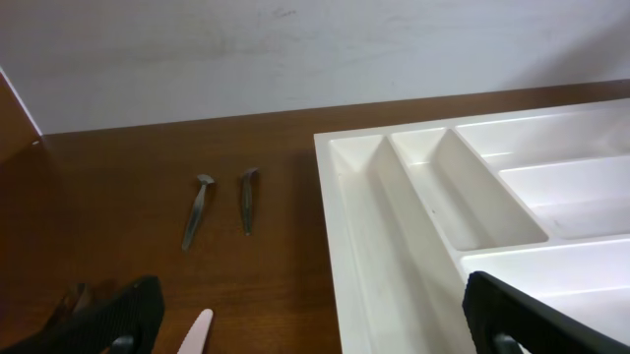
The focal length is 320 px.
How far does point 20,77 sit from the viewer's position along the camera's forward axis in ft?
1.84

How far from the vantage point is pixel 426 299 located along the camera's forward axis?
0.27 m

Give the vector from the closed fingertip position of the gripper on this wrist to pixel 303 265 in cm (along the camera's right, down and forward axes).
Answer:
(-1.2, 5.1, 21.5)

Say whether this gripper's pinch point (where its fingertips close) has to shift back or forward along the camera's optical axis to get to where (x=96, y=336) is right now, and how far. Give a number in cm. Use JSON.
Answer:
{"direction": "back", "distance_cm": 2.7}

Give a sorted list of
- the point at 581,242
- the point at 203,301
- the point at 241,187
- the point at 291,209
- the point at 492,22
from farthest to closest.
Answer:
the point at 492,22
the point at 241,187
the point at 291,209
the point at 203,301
the point at 581,242

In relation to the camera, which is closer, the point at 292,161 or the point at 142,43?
the point at 292,161

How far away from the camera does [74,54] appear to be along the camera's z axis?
54.5 cm

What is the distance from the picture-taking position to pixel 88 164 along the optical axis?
51.1cm

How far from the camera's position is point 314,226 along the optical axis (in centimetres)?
35.2

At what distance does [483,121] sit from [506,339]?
0.38m

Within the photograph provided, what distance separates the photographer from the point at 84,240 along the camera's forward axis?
366 mm

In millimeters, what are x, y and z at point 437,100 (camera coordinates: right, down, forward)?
(222, -142, 586)

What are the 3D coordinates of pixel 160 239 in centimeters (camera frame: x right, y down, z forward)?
(-17.5, 6.9, 35.6)

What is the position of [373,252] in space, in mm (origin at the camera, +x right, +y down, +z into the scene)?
(57, 75, 321)

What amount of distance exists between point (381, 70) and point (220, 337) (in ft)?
1.62

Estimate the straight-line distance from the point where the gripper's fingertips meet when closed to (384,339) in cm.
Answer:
18.9

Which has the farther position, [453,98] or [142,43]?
[453,98]

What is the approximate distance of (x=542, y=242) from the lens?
0.25m

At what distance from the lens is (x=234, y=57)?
1.822 ft

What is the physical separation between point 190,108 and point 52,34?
0.791 feet

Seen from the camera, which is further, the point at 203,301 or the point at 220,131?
the point at 220,131

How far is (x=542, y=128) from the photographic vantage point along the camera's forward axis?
0.41 meters

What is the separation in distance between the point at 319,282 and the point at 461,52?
49.0cm

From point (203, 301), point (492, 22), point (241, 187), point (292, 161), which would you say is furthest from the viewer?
point (492, 22)

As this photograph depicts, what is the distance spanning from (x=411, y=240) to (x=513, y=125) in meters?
0.22

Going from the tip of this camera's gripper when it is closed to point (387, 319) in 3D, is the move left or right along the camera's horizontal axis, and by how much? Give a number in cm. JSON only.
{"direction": "right", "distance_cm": 5.9}

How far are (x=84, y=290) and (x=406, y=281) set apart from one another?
0.31 meters
